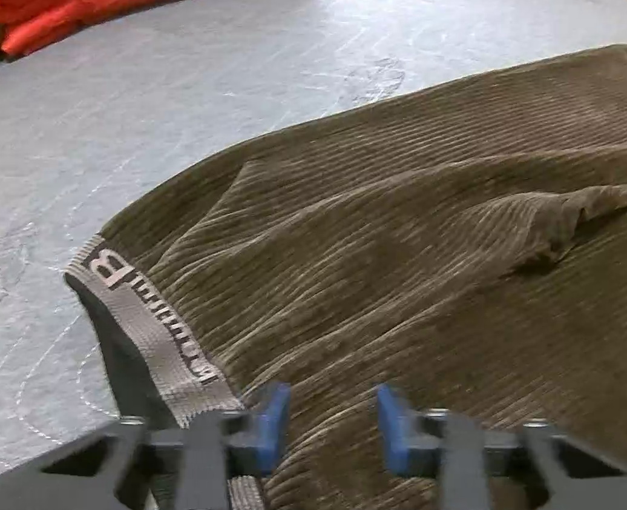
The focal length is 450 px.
I'd like the distance from the camera to the point at (x=552, y=168). 36.2 cm
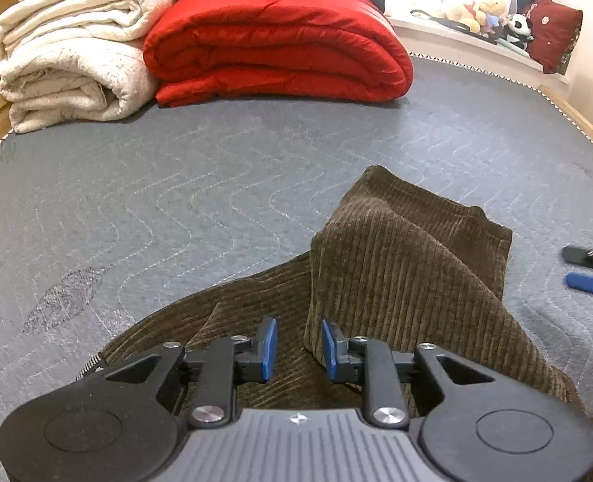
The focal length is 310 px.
I'd like the distance from the camera to the point at (x=122, y=84). 56.7 cm
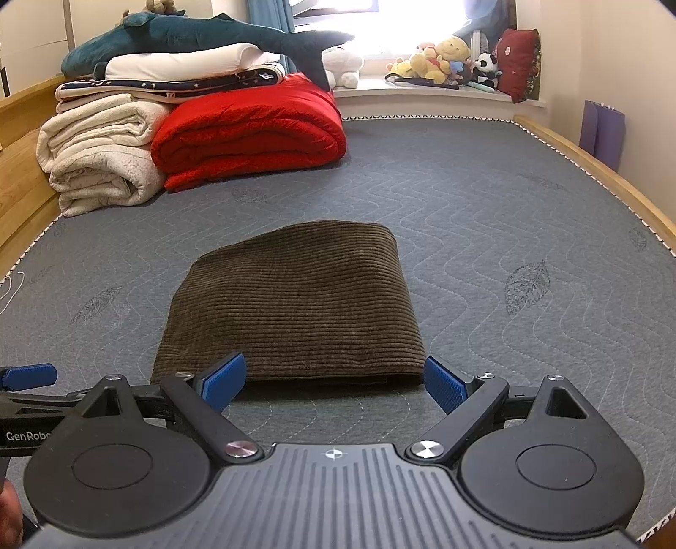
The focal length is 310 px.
I'd like the distance from the camera to the point at (x=508, y=349). 38.1 cm
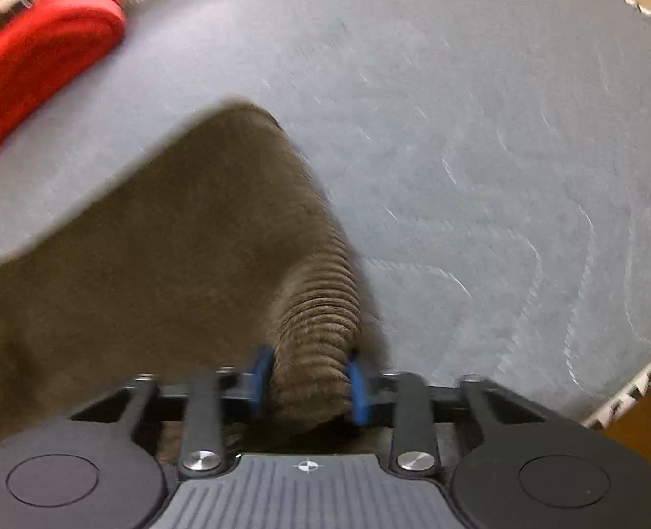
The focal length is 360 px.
I'd like the distance from the camera to the point at (x=391, y=87). 33.0 cm
